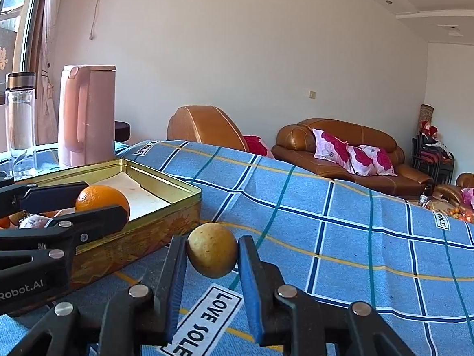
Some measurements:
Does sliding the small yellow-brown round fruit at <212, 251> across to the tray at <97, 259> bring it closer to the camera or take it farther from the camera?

farther

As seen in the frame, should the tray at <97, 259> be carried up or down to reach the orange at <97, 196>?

up

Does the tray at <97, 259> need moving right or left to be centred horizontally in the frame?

right

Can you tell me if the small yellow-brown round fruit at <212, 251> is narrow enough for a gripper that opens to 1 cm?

No

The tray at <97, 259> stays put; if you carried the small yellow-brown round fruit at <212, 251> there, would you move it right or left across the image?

left

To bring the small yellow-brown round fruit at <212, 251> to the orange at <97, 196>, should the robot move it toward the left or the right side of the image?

left

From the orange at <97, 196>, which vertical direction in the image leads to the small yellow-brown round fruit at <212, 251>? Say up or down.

down

